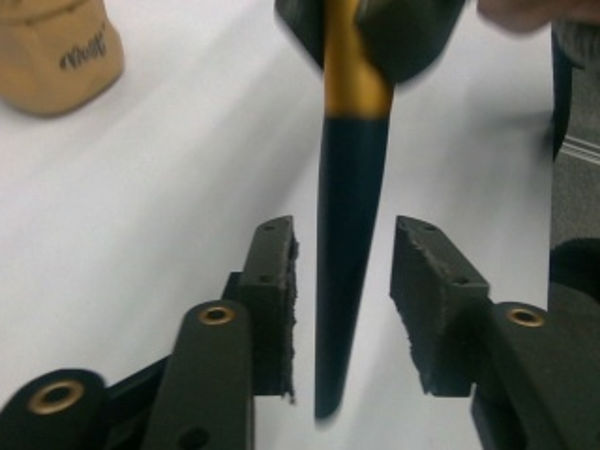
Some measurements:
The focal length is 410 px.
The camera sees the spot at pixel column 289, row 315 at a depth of 8.4 centimeters.
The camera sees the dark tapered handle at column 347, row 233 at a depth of 10.7 centimeters.
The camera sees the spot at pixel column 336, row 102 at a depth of 9.8 centimeters.
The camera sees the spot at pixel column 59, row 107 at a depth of 25.4 centimeters.
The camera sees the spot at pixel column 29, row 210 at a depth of 22.1 centimeters.
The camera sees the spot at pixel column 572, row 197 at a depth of 116.7 centimeters.
